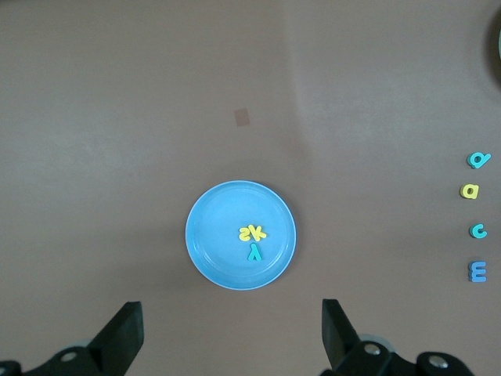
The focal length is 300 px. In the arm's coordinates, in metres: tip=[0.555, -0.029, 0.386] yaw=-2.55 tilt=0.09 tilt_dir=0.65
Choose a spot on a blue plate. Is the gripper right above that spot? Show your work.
Blue plate: at (240, 254)
Where the gripper would land: (266, 205)
Offset right in the picture: about -0.048 m
Offset up in the picture: about -0.092 m
Picture right, in the arm's axes = (cos(yaw), sin(yaw)) = (cos(-2.55), sin(-2.55)) = (-0.830, -0.558)
Picture up, in the arm's axes = (-sin(yaw), cos(yaw)) = (0.558, -0.830)
Move = offset right * picture right + offset up * picture up = -0.048 * (-0.830, -0.558) + (-0.092) * (0.558, -0.830) = (-0.011, 0.103) m
Goal = tip + move = (0.555, -0.029) + (-0.011, 0.103) = (0.544, 0.074) m
Length of the move = sqrt((-0.011)^2 + 0.103^2) = 0.104 m
Lined up (within 0.02 m)? 0.104 >= 0.02, so no
